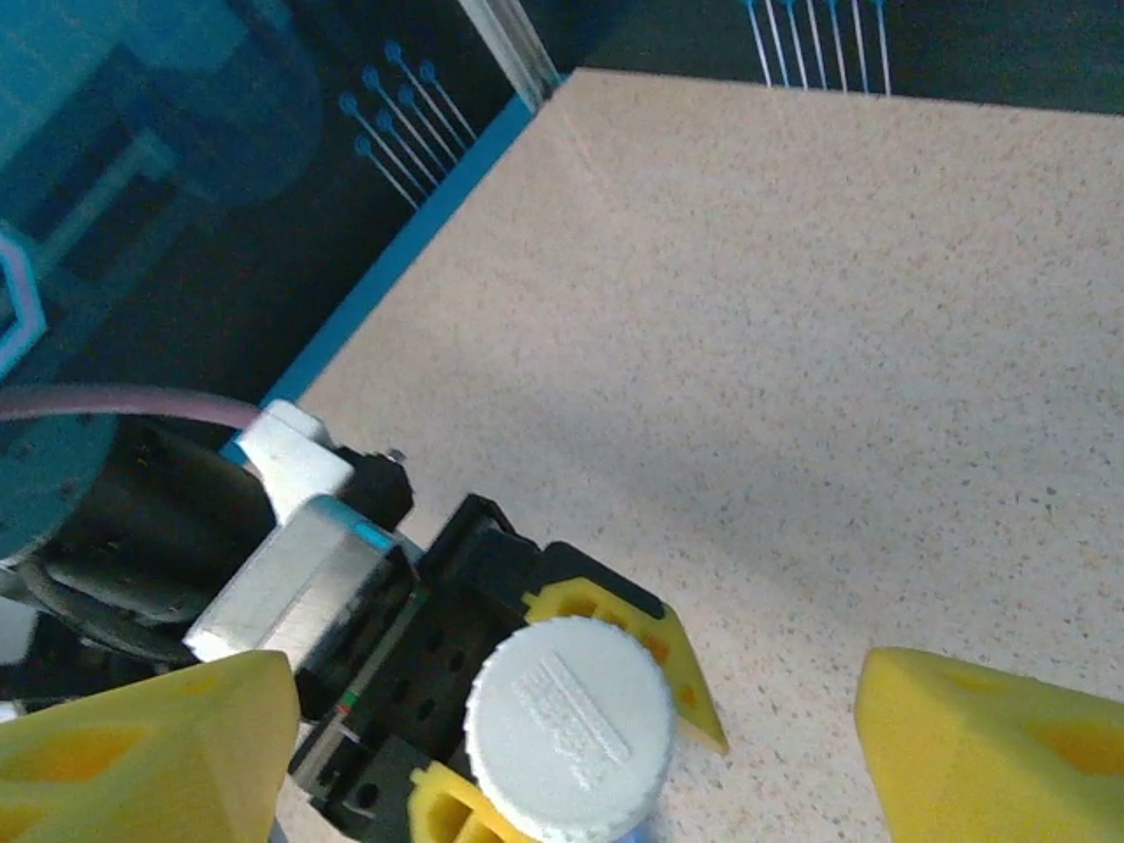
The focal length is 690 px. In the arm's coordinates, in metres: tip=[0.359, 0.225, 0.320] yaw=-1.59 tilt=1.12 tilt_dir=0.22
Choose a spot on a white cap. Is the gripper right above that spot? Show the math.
White cap: pixel (571, 712)
Where the gripper would land: (675, 736)
Gap right in the picture ≈ -0.018 m
Gap up in the picture ≈ 0.005 m
Picture right, in the arm's axes = (cos(yaw), sin(yaw)) = (cos(-1.59), sin(-1.59)) = (-0.019, -1.000)
Picture up, in the arm's axes = (-sin(yaw), cos(yaw)) = (1.000, -0.019)
Move = gap right × picture right + gap up × picture up = -0.018 × (-0.019, -1.000) + 0.005 × (1.000, -0.019) = (0.005, 0.018) m
New position = tip + move = (0.359, 0.225) + (0.005, 0.018) = (0.364, 0.243) m
Length of the move = √(0.005² + 0.018²) = 0.019 m
Lined up (within 0.02 m)? 0.019 < 0.02, so yes
